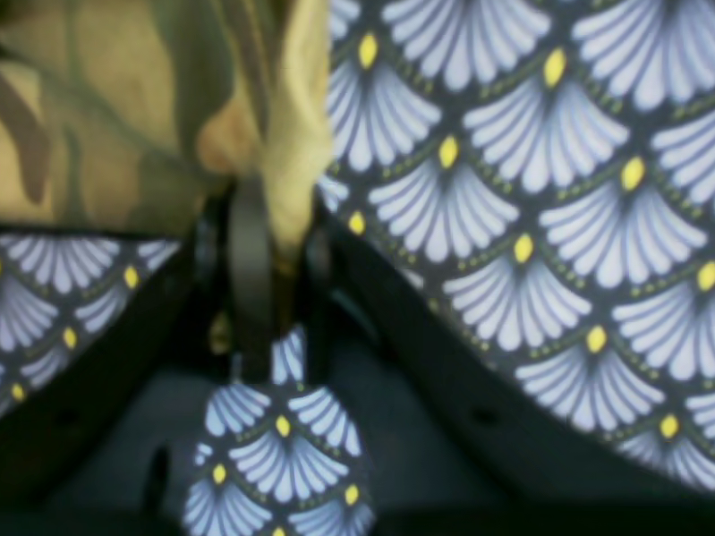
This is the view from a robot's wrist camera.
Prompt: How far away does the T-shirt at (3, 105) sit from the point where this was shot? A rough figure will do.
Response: 10 cm.

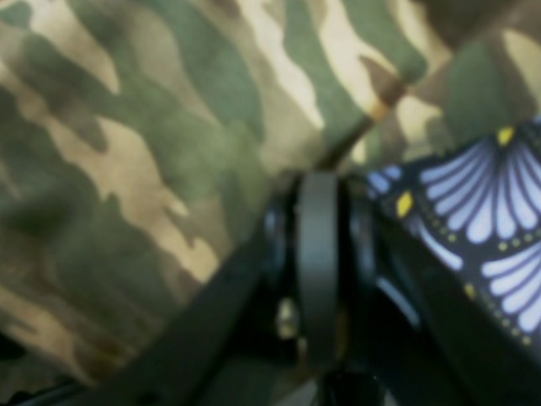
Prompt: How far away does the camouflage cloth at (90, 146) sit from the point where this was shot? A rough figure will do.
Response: 15 cm.

